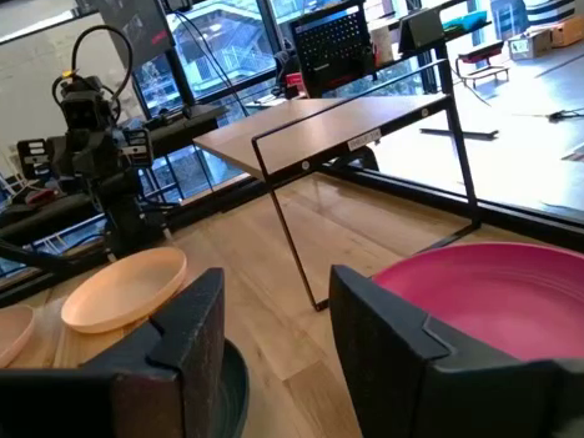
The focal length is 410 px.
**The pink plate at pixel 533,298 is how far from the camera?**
306 millimetres

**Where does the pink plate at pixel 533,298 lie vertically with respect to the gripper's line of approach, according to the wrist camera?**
112 millimetres down

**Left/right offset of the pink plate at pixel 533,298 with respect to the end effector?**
212 millimetres to the right

